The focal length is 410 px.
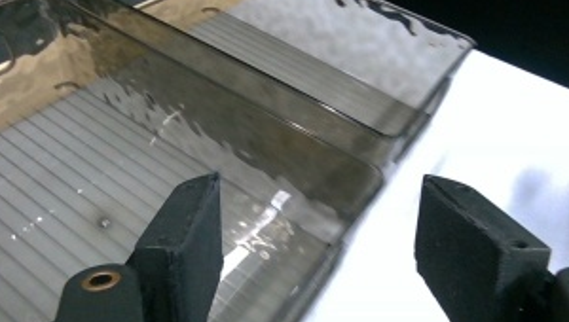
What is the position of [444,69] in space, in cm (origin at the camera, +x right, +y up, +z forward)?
(12.9, 7.4, 33.3)

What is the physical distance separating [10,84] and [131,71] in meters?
0.092

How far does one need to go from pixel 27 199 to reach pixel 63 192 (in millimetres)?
20

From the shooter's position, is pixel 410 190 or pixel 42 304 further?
pixel 410 190

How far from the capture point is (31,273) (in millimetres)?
218

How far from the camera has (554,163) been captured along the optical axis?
340mm

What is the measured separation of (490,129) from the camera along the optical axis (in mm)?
357

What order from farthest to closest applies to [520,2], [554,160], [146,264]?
[520,2], [554,160], [146,264]

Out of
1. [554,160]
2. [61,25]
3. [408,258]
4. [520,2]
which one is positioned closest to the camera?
[408,258]

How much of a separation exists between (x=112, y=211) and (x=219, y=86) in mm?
101

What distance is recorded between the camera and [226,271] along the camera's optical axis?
0.768ft

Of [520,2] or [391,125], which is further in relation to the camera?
[520,2]

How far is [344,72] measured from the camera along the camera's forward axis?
1.263 feet

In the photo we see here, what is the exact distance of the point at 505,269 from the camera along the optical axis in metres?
0.068

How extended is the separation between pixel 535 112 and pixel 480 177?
121 mm

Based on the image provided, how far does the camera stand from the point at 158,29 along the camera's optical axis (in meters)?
0.266

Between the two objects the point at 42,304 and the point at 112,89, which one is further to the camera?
the point at 112,89

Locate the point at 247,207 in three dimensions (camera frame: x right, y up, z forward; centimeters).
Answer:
(-2.4, -3.0, 26.6)

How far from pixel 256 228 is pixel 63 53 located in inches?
7.79

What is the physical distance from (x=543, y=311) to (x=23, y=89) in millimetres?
335

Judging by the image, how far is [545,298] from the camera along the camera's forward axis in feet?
0.222

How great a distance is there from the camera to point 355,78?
38.1 cm

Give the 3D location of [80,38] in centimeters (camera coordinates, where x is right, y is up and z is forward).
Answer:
(-14.3, 8.6, 29.2)
